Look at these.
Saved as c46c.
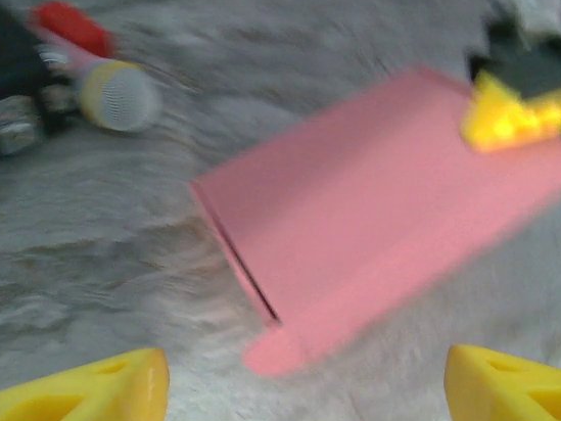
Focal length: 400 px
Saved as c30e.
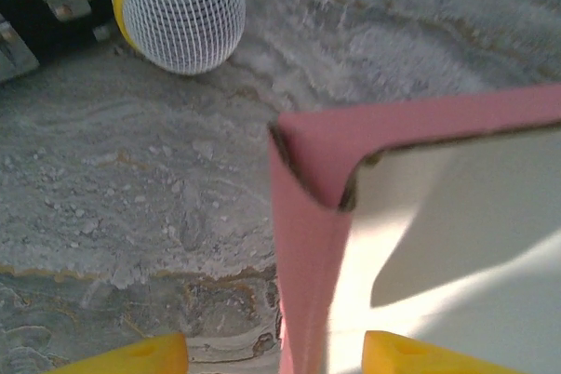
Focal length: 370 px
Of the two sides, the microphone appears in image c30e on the left.
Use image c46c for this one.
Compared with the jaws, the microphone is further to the left in the image.
